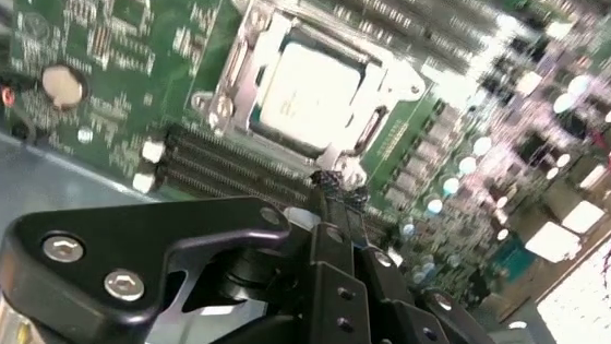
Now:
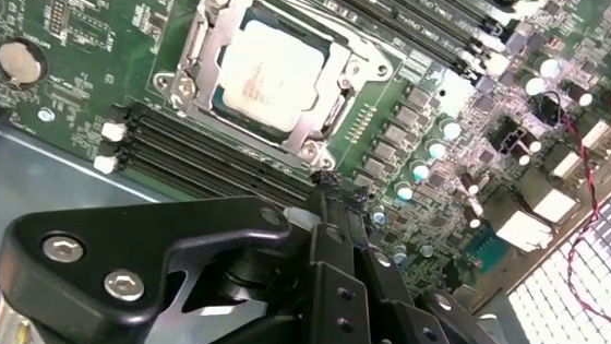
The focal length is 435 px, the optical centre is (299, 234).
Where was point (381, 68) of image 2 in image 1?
[413, 86]
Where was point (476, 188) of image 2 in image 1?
[505, 200]
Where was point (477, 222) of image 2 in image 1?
[504, 232]
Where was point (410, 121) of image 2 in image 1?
[442, 137]
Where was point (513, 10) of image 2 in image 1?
[545, 31]
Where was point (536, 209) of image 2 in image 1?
[564, 220]
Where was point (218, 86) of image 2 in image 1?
[256, 106]
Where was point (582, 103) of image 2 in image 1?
[608, 117]
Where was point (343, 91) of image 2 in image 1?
[376, 109]
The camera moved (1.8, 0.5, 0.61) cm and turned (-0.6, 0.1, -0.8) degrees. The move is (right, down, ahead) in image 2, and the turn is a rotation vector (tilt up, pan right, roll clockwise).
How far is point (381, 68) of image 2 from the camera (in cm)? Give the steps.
Same point in image 1: (413, 86)
Lens distortion: small
Without the rotation = (413, 86) rotated by (0.6, -0.1, 0.8) degrees = (415, 83)
Shift in x = 415 - 381 = 34 px
Pixels from centre = 415 - 299 = 116 px
Depth = (focal length * move right - pixels from centre * move ahead) / shift = (435 * 1.8 - 116 * 0.61) / 34 = (783 - 70.76) / 34 = 712.24 / 34 = 20.9 cm
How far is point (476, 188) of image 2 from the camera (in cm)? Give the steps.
Same point in image 1: (505, 200)
Lens distortion: small
Without the rotation = (505, 200) rotated by (0.6, -0.1, 0.8) degrees = (505, 198)
Shift in x = 505 - 476 = 29 px
Pixels from centre = 505 - 299 = 206 px
Depth = (focal length * move right - pixels from centre * move ahead) / shift = (435 * 1.8 - 206 * 0.61) / 29 = (783 - 125.66) / 29 = 657.34 / 29 = 22.7 cm
